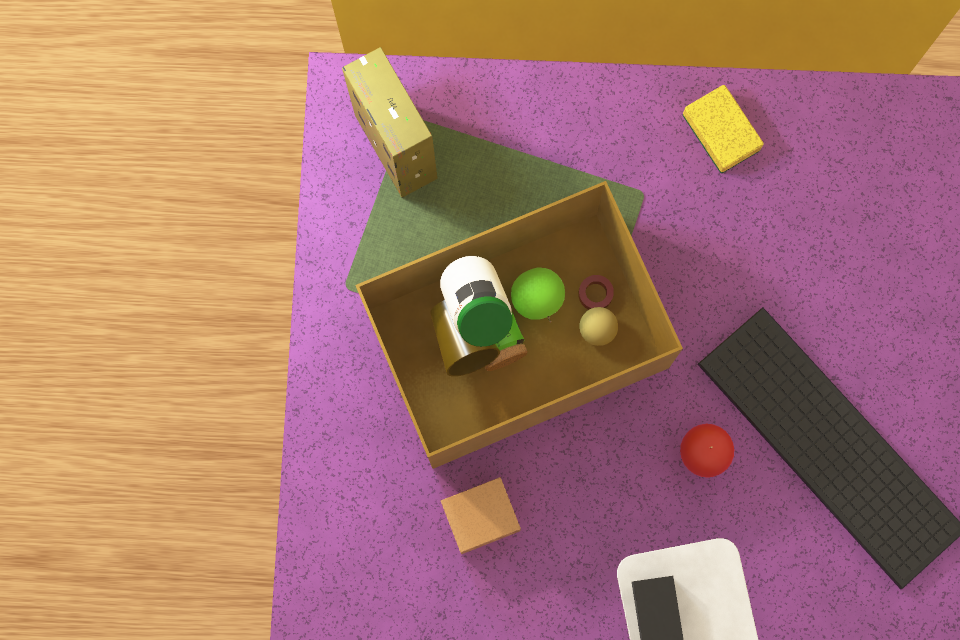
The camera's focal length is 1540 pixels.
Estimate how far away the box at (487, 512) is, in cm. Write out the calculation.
Real size: about 8.9 cm
Opposite edges: (451, 527), (510, 504)
Size in pixels = sqrt((510 - 451)^2 + (527 - 504)^2) = 63 px
Distance from the camera = focal length * real size / size in pixels = 1540 * 8.9 / 63 = 217.6 cm
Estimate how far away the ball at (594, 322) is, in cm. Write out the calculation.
Real size: about 5.4 cm
Opposite edges: (585, 313), (612, 339)
Size in pixels = sqrt((612 - 585)^2 + (339 - 313)^2) = 37 px
Distance from the camera = focal length * real size / size in pixels = 1540 * 5.4 / 37 = 224.8 cm
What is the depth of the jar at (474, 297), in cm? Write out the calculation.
Real size: about 13.0 cm
Opposite edges: (460, 259), (493, 344)
Size in pixels = sqrt((493 - 460)^2 + (344 - 259)^2) = 91 px
Distance from the camera = focal length * real size / size in pixels = 1540 * 13.0 / 91 = 220.0 cm
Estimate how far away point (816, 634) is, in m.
2.215
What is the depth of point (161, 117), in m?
3.333
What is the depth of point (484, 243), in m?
2.204
